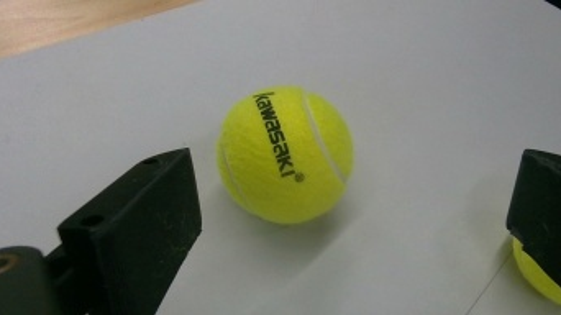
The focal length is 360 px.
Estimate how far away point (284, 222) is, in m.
0.17
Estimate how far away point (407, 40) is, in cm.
31.6
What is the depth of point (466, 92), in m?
0.29
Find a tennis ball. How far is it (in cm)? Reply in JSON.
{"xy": [284, 146], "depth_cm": 14.5}
